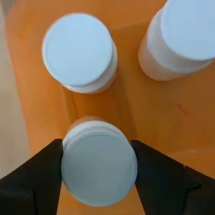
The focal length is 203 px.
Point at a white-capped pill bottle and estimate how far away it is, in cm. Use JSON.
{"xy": [99, 169], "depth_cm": 9.8}
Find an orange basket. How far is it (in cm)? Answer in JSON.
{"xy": [202, 130], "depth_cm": 16.6}
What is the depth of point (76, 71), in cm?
10.0
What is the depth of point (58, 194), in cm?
9.1
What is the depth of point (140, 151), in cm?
9.0
